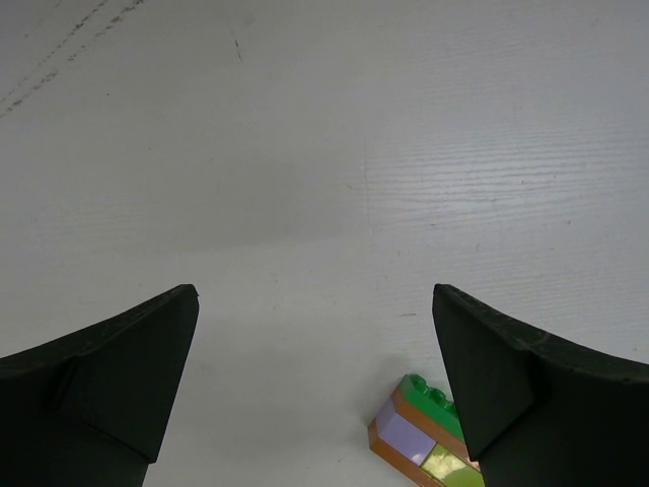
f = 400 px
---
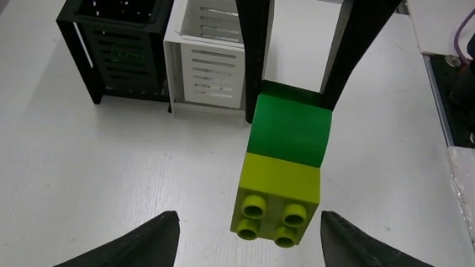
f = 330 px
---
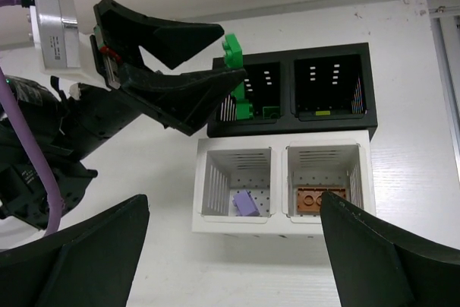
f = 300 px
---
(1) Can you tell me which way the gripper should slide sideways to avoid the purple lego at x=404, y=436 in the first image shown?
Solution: Left
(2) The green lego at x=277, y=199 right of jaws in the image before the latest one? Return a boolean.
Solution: True
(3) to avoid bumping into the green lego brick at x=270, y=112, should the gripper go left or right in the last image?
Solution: Left
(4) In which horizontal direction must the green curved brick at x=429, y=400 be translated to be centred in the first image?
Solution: Left
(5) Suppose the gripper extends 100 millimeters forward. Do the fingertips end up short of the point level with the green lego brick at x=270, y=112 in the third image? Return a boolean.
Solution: True
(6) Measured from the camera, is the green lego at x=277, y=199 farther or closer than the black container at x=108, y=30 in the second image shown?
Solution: Closer
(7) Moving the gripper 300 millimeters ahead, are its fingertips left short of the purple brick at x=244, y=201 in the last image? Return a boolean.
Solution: False
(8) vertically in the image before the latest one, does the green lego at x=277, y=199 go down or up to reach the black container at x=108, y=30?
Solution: Up
